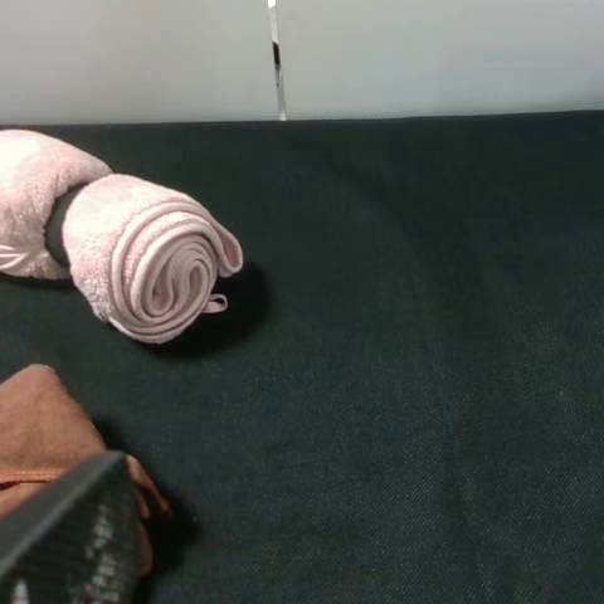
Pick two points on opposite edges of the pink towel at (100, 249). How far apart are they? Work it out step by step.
Physical span ≈ 7.9 cm
Opposite edges: (82, 292), (131, 176)
Span in the image = √((131 − 82)² + (292 − 176)²) = 126 px
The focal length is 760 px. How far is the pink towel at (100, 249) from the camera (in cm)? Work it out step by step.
Depth = focal length × physical span / span in the image = 760 × 7.9 / 126 = 47.7 cm
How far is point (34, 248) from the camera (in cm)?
48.9
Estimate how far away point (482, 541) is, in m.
0.40
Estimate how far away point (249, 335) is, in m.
0.49
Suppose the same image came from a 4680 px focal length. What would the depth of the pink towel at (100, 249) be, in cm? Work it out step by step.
Depth = focal length × physical span / span in the image = 4680 × 7.9 / 126 = 293.4 cm
